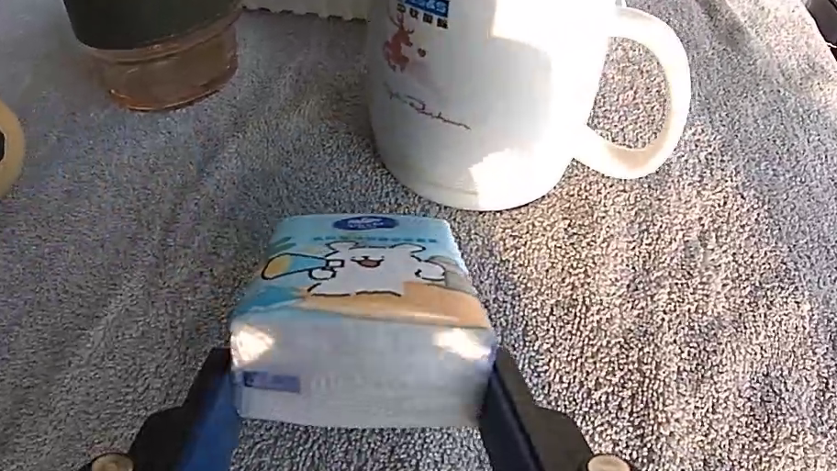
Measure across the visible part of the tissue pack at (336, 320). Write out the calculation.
True span ≈ 4.9 cm
Endpoints: (230, 319), (490, 323)
Span in pixels = √((490 - 230)² + (323 - 319)²) = 260 px
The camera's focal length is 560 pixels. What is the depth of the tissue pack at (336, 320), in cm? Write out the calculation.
Distance from the camera = focal length · true span / span in pixels = 560 · 4.9 / 260 = 10.6 cm
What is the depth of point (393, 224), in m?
0.144
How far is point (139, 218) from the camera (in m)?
0.212
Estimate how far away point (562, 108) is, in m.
0.179
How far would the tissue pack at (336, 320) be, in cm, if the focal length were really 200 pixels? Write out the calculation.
Distance from the camera = focal length · true span / span in pixels = 200 · 4.9 / 260 = 3.8 cm
